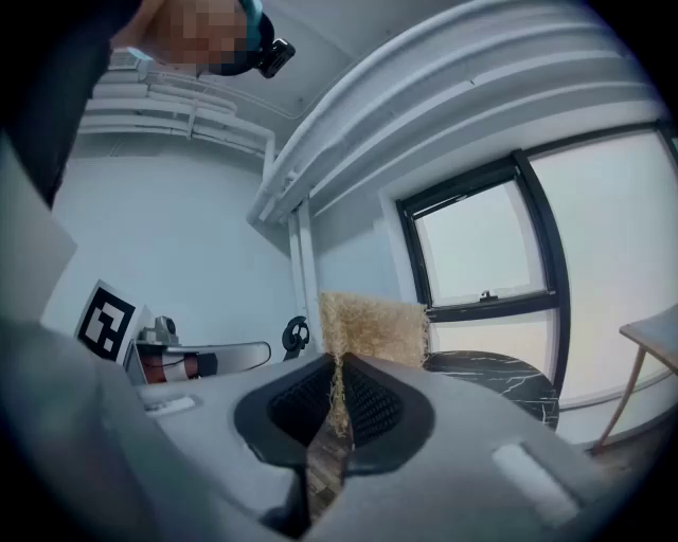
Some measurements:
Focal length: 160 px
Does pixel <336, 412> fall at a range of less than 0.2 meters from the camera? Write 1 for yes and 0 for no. 1
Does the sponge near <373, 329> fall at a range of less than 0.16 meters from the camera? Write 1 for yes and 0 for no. 1
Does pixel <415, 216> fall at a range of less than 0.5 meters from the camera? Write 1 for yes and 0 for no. 0
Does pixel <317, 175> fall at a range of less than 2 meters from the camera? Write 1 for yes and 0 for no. 1
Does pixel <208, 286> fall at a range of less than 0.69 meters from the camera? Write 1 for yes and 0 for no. 0
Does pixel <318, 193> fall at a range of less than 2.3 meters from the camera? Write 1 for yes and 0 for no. 1
